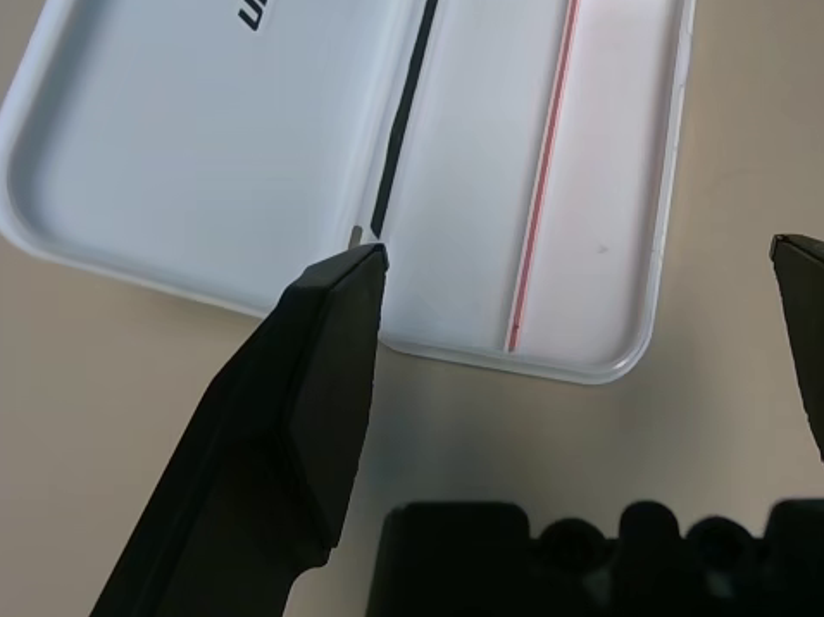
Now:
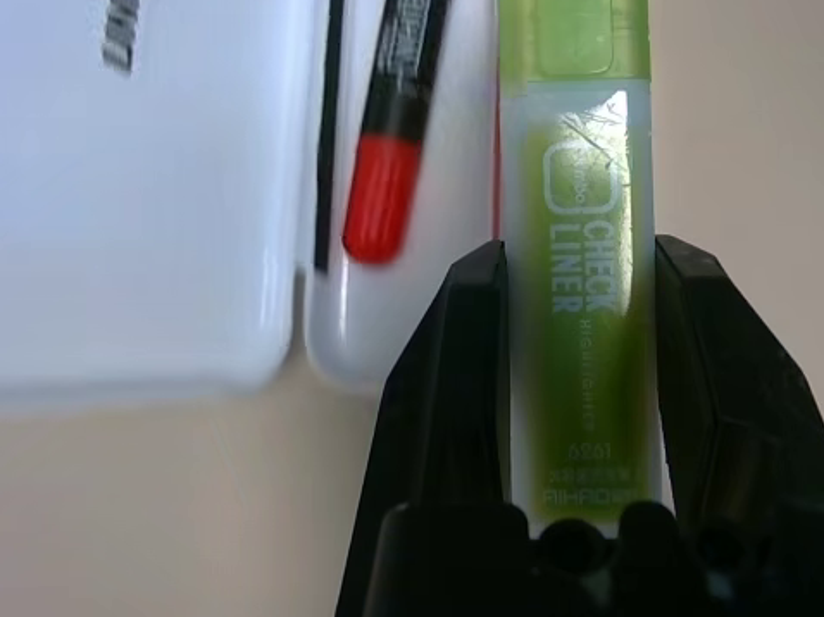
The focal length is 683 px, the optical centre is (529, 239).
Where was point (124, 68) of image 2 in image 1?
[253, 25]
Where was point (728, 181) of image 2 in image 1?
[745, 220]
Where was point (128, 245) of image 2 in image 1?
[226, 172]
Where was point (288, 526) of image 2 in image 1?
hidden
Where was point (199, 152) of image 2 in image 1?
[295, 111]
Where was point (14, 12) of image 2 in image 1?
out of view
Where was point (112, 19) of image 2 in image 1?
out of view
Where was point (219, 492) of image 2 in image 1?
hidden
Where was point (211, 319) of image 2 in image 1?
[277, 254]
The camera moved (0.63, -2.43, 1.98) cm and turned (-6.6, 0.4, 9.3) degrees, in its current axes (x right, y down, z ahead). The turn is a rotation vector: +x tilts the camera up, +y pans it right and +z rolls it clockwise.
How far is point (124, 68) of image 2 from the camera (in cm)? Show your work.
Same point in image 1: (253, 25)
Lens distortion: small
With the camera's turn undone = (253, 25) rotated by (6.6, -0.4, -9.3) degrees = (197, -15)
Parallax in y = -15 - 68 = -83 px
Pixels from centre = -15 - 239 = -254 px
Depth = (focal length * move down - pixels from centre * move ahead) / parallax = (683 * (-2.43) - (-254) * 1.98) / (-83) = (-1659.69 - (-502.92)) / (-83) = -1156.77 / (-83) = 13.9 cm
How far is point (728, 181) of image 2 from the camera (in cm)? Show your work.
Same point in image 1: (745, 220)
Lens distortion: small
With the camera's turn undone = (745, 220) rotated by (6.6, -0.4, -9.3) degrees = (730, 106)
Parallax in y = 106 - 181 = -75 px
Pixels from centre = 106 - 239 = -133 px
Depth = (focal length * move down - pixels from centre * move ahead) / parallax = (683 * (-2.43) - (-133) * 1.98) / (-75) = (-1659.69 - (-263.34)) / (-75) = -1396.35 / (-75) = 18.6 cm
